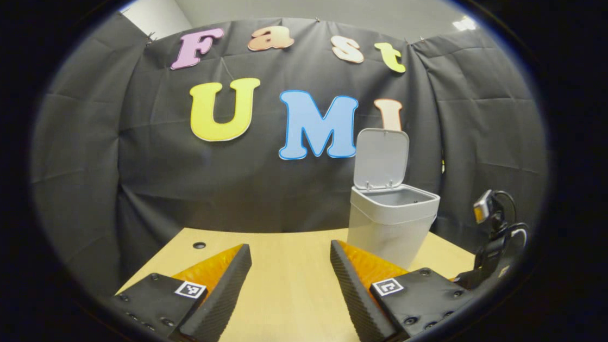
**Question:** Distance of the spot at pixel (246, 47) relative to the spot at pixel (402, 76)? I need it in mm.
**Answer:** ~677 mm

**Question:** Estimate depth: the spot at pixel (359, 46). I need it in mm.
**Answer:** About 550 mm from the camera.

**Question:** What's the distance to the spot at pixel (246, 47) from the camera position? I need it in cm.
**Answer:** Roughly 47.8 cm.

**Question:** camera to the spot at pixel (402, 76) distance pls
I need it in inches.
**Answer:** It's roughly 23.1 in from the lens.

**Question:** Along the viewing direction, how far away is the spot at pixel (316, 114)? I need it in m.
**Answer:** Estimated at 0.555 m.

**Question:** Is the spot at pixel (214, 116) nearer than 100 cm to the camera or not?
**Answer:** yes

